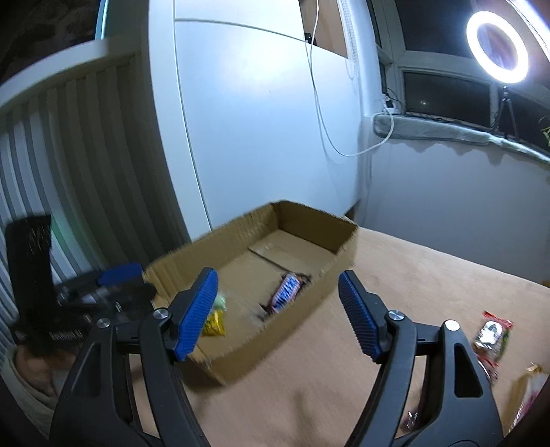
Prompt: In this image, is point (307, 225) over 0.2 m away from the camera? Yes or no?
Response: Yes.

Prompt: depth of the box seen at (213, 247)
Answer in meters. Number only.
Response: 0.311

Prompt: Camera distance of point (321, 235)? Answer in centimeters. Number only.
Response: 33.5

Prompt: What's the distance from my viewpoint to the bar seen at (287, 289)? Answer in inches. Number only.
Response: 9.8

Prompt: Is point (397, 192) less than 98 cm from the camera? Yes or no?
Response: Yes.

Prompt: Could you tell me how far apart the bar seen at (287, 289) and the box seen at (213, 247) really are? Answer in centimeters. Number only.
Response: 13.3

